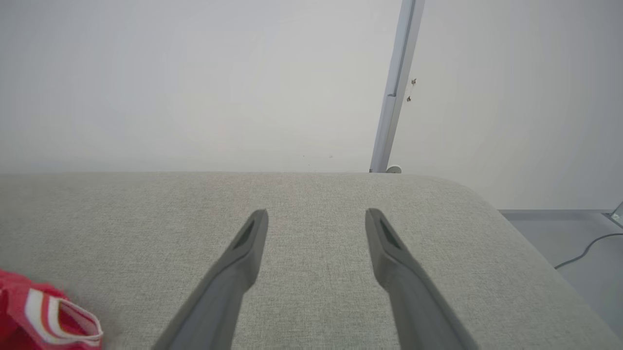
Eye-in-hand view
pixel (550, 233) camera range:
81 centimeters
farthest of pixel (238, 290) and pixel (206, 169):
pixel (206, 169)
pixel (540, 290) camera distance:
24 centimeters
